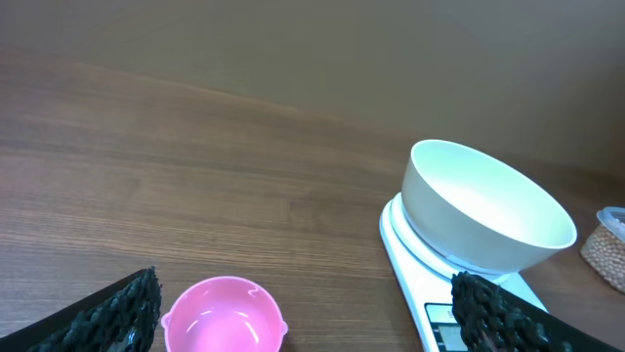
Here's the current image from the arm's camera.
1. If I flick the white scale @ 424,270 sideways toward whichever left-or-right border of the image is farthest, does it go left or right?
Left
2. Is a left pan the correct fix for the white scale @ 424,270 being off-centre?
No
